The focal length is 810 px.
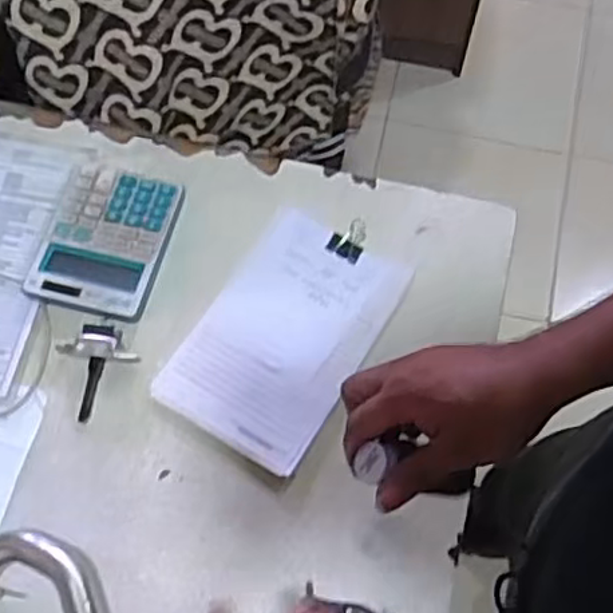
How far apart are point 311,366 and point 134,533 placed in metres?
0.207

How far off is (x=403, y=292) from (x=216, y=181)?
0.679 feet

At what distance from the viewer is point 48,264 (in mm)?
748

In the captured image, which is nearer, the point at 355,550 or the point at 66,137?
the point at 355,550

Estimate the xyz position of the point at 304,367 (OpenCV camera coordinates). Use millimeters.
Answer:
(-2, 55, 712)

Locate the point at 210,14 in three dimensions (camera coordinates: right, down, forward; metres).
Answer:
(-0.088, -0.266, 0.777)

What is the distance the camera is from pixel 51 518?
65.4 cm

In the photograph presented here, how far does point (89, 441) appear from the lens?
68.2 centimetres

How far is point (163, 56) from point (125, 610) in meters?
0.508

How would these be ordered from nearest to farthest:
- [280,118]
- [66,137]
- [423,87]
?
1. [66,137]
2. [280,118]
3. [423,87]

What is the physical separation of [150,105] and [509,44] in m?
1.209

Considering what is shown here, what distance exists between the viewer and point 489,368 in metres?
0.483

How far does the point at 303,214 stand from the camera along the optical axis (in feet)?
2.503

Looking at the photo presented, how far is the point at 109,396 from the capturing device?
0.700m

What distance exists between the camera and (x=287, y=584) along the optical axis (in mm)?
636

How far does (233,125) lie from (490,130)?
1.016 m

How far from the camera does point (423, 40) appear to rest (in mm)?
1734

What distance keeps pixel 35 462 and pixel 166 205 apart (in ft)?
0.858

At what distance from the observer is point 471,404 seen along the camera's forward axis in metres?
0.468

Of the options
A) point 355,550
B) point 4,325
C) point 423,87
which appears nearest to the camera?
point 355,550

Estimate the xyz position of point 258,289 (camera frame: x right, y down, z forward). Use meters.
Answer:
(-0.043, -0.014, 0.736)

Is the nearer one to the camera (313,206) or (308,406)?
(308,406)

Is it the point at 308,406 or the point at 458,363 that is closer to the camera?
the point at 458,363
